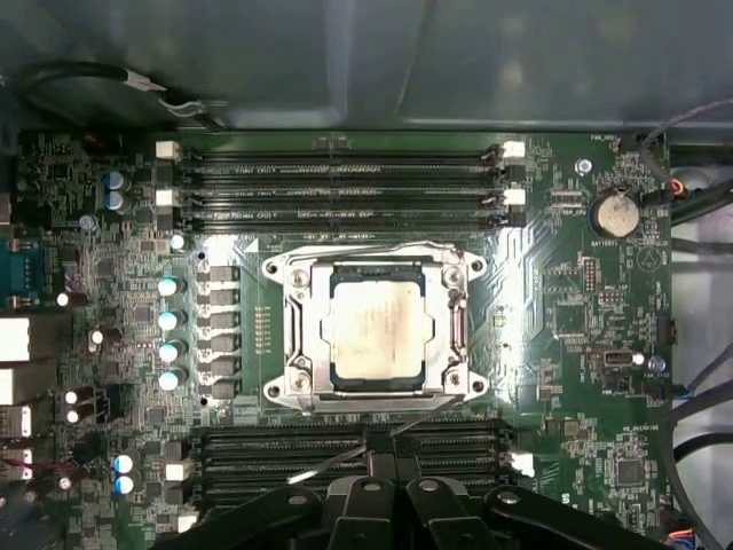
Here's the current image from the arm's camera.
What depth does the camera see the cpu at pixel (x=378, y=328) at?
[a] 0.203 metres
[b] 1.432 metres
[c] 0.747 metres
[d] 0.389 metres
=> a
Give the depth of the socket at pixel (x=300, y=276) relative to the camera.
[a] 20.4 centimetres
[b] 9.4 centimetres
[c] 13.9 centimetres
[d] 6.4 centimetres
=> a
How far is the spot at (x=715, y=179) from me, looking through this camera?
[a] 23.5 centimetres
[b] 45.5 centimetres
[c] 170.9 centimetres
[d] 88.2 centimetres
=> a
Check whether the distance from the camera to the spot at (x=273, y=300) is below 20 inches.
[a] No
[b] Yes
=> b
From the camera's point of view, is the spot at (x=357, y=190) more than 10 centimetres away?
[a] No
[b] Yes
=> b
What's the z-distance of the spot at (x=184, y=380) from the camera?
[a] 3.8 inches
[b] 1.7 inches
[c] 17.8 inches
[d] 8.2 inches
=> d
